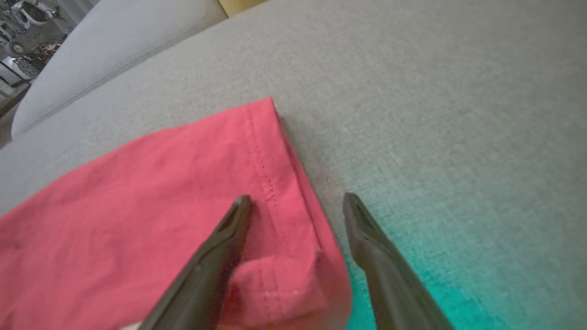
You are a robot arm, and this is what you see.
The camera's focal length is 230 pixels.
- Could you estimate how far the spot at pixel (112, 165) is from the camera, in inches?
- About 5.0 inches
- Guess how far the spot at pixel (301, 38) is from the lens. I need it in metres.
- About 0.182 metres
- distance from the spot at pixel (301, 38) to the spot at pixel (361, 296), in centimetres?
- About 18.8 centimetres
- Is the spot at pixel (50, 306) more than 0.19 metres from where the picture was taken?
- No
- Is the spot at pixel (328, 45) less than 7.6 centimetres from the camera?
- No
